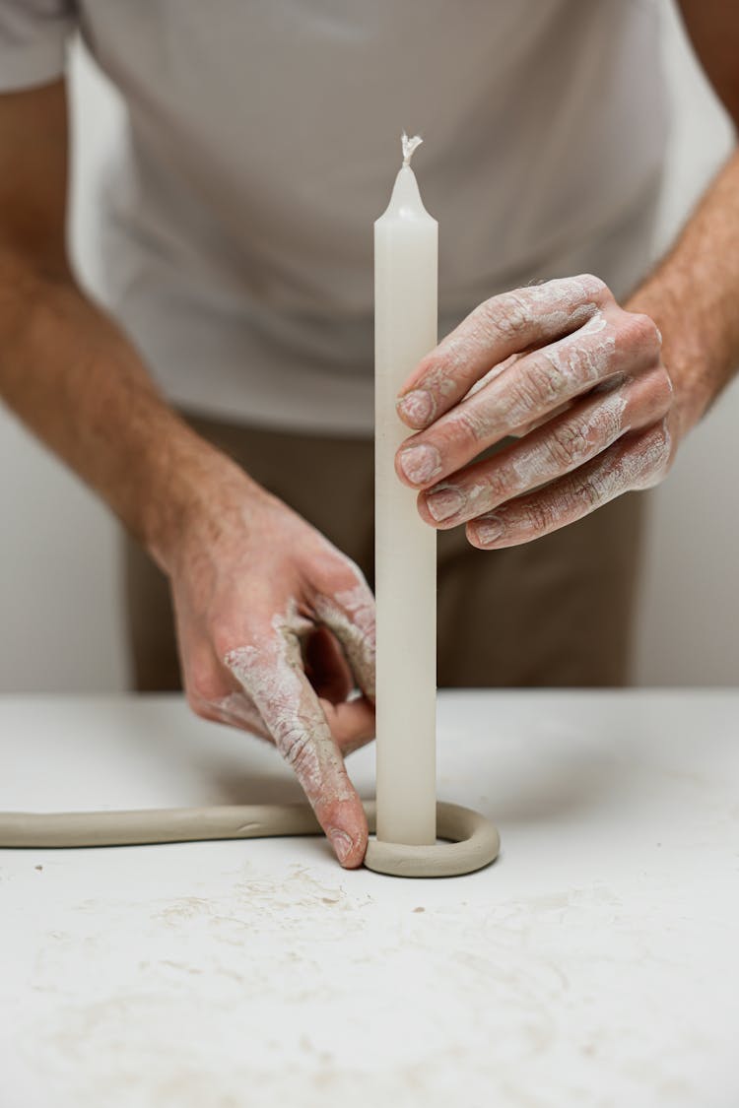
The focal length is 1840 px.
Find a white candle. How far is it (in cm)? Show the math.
Pixel: (402, 523)
Edge pixels: (408, 141), (408, 844)
Span in pixels = 844 − 141 = 703 px
Actual span ≈ 25.9 cm
Depth = focal length × actual span / span in pixels = 1840 × 25.9 / 703 = 67.8 cm
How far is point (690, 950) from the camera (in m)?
0.631
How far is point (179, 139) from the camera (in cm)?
97.6
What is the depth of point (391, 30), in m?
0.912
